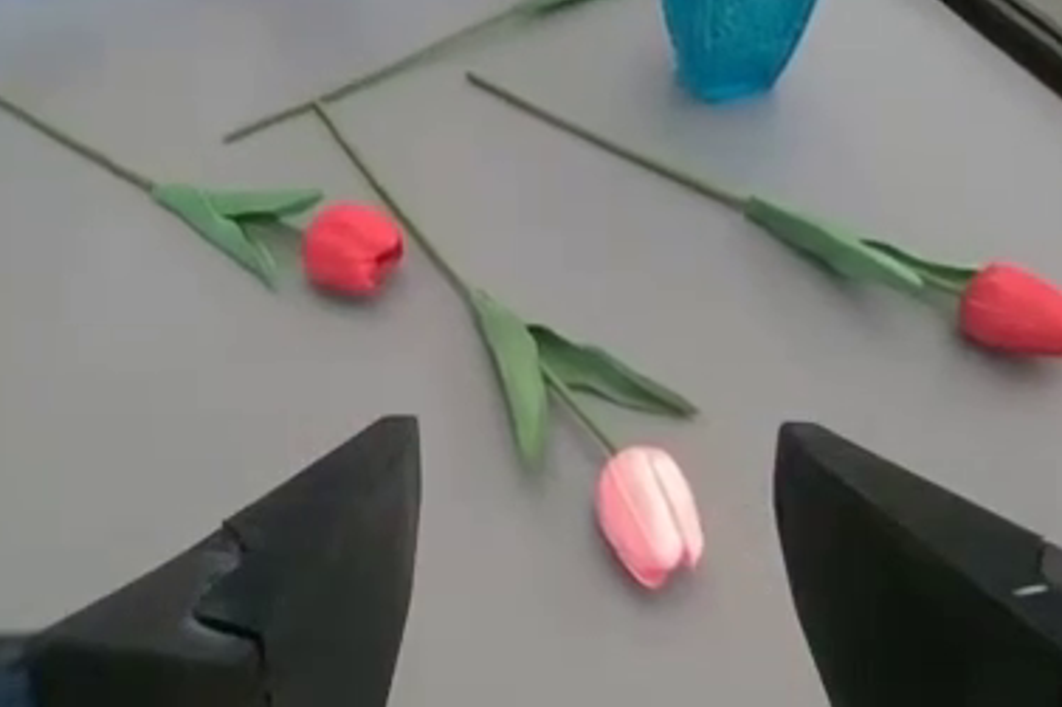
What gripper opening do I need for the small pink bud at (649, 525)? -> ~0.031 m.
What is the distance between the thin stem at (519, 102) and the leaf at (581, 364), measured point to point? -> ~0.189 m.
Which is closer to the camera if you compare the small pink bud at (649, 525) and the thin stem at (519, 102)? -> The small pink bud.
